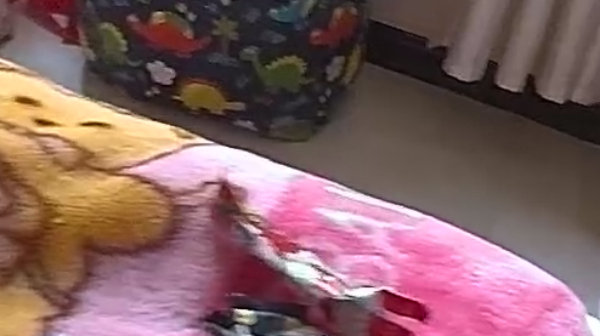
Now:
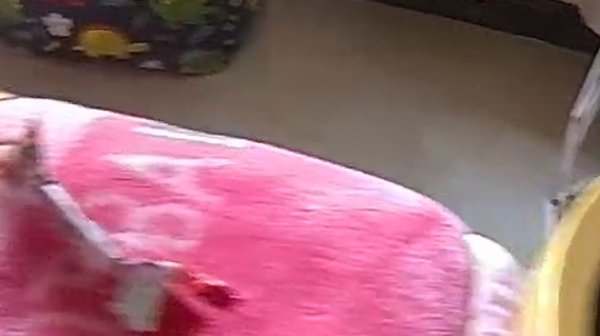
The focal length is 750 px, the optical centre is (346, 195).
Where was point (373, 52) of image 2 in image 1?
[452, 141]
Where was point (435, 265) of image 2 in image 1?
[568, 330]
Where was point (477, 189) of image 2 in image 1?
hidden
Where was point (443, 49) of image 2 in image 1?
[517, 146]
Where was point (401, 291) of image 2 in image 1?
out of view
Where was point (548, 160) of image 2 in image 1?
out of view
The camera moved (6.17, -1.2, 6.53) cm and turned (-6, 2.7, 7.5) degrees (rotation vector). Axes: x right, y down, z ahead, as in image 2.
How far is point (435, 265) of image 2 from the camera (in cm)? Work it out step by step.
Match in image 1: (568, 330)
Lens distortion: too large to triangulate
Depth by eye: about 29.3 cm
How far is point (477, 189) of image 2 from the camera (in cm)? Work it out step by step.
Match in image 1: hidden, so can't triangulate
Depth by eye: about 111.6 cm
